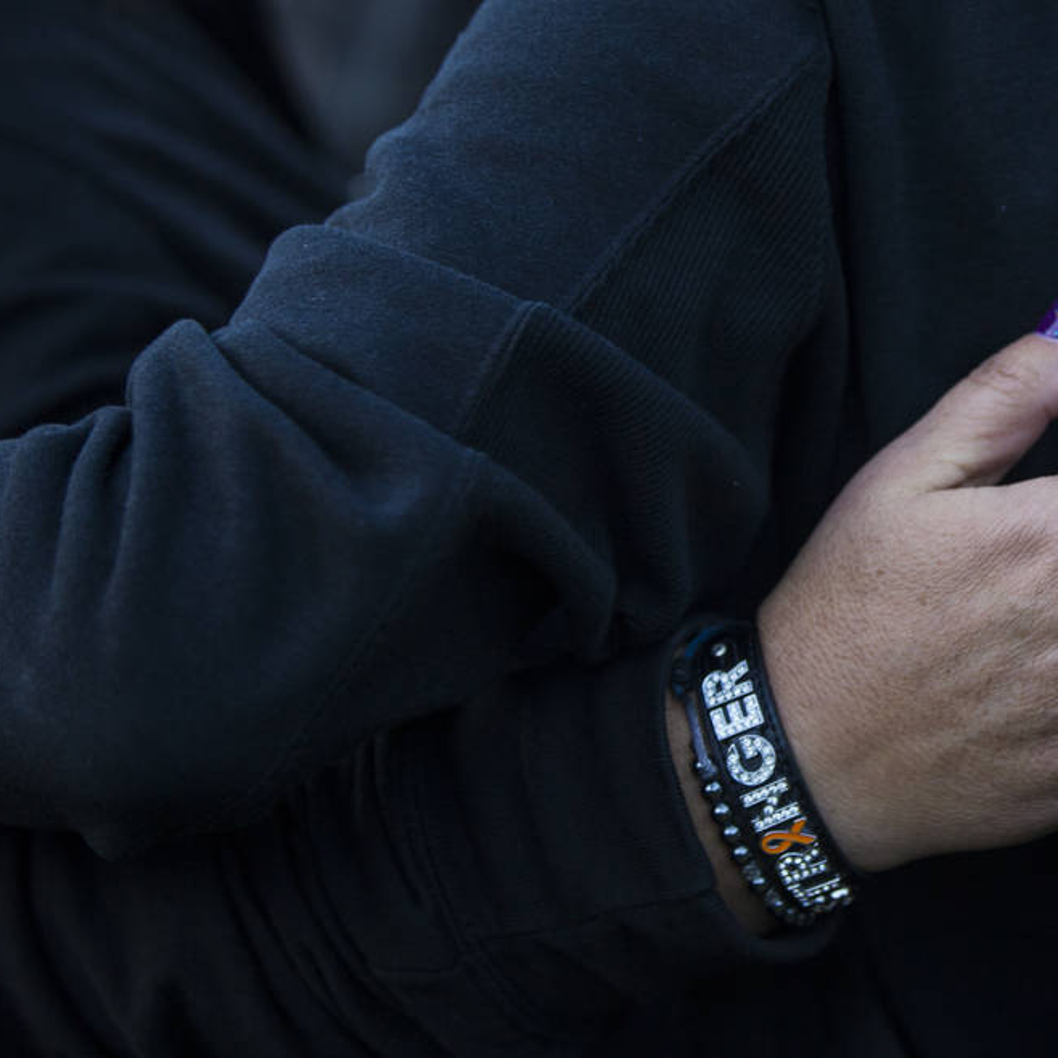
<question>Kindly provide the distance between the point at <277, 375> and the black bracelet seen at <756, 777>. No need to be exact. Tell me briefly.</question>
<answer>About 0.14m apart.</answer>
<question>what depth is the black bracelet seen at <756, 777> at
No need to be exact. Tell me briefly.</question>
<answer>Depth: 0.49m.</answer>
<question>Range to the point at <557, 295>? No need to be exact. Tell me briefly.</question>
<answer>I'd estimate 0.45m.</answer>
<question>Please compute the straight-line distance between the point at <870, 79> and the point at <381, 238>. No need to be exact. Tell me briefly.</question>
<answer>approx 0.11m</answer>
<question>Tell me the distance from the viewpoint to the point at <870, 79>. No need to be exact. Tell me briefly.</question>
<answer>Depth: 0.48m.</answer>
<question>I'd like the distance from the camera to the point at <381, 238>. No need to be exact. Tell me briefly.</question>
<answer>The depth is 0.45m.</answer>
